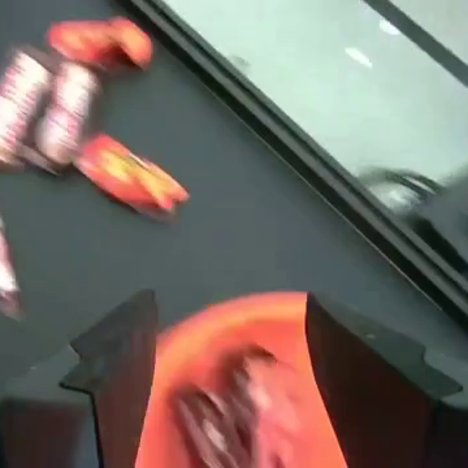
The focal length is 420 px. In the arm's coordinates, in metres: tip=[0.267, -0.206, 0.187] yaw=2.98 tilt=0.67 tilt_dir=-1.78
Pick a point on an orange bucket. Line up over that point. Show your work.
Orange bucket: pixel (230, 346)
Going straight down, the gripper lands at: (213, 334)
Offset right in the image ~ 0.016 m
Offset up in the image ~ 0.000 m
Image right, in the arm's axes = (cos(yaw), sin(yaw)) = (cos(2.98), sin(2.98)) = (-0.987, 0.161)
Image up, in the arm's axes = (-sin(yaw), cos(yaw)) = (-0.161, -0.987)
Move = offset right * image right + offset up * image up = 0.016 * (-0.987, 0.161) + 0.000 * (-0.161, -0.987) = (-0.016, 0.003) m
Goal = tip + move = (0.267, -0.206) + (-0.016, 0.003) = (0.251, -0.203) m
Length of the move = sqrt((-0.016)**2 + 0.003**2) = 0.016 m
Lined up before the move (within 0.02 m)? 0.016 < 0.02, so yes
